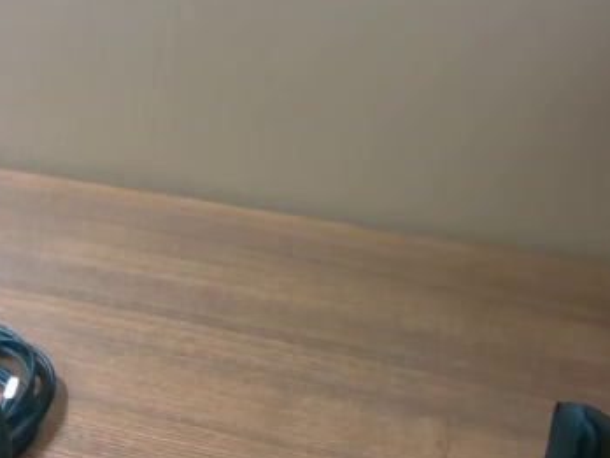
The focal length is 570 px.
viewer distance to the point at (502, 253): 61.0 centimetres
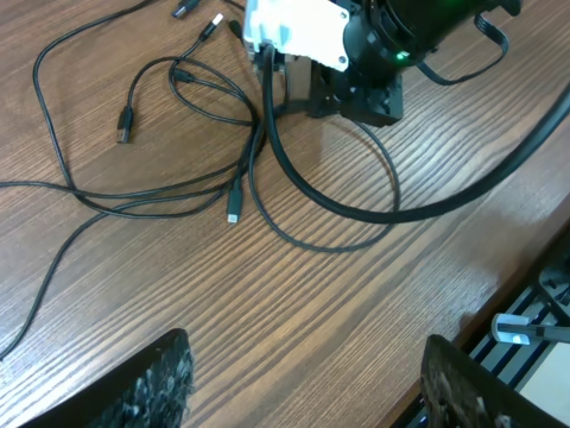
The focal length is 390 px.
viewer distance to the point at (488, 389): 6.4 centimetres
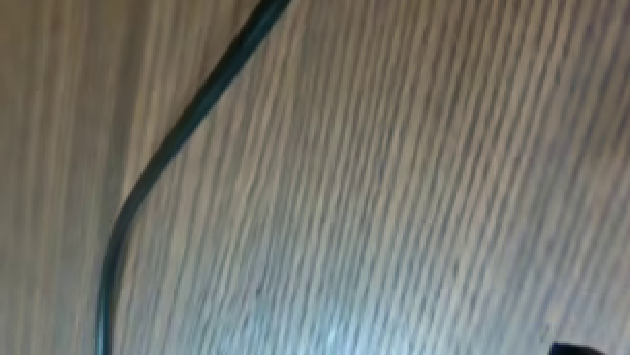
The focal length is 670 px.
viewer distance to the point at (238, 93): 14.8 centimetres
